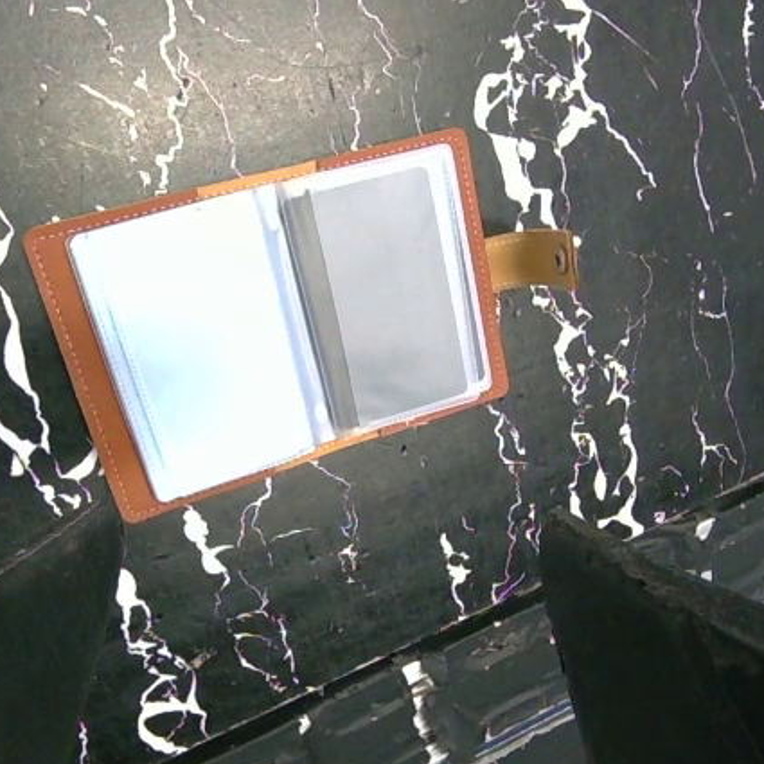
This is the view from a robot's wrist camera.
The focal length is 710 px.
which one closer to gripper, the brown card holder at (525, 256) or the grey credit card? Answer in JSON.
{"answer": "grey credit card"}
